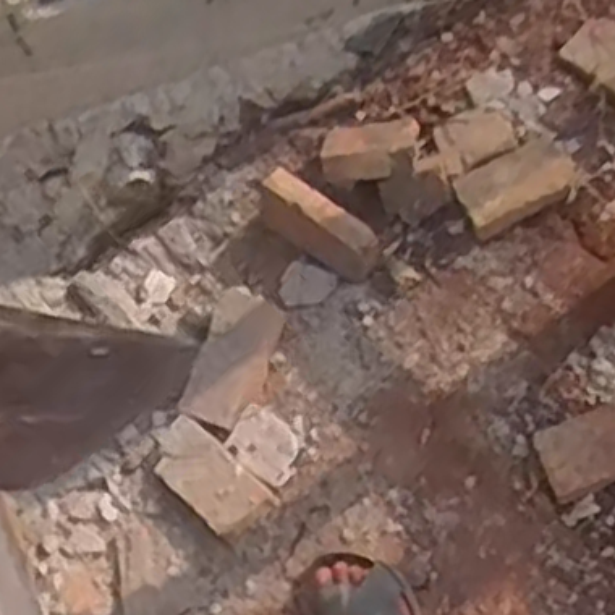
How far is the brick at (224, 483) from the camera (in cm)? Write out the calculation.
Endpoints: (157, 430), (252, 522)
Actual size: about 16.6 cm
Size in the image = sqrt((252 - 157)^2 + (522 - 430)^2) = 132 px
Focal length: about 1050 px
Distance from the camera = focal length * actual size / size in the image = 1050 * 16.6 / 132 = 132.0 cm
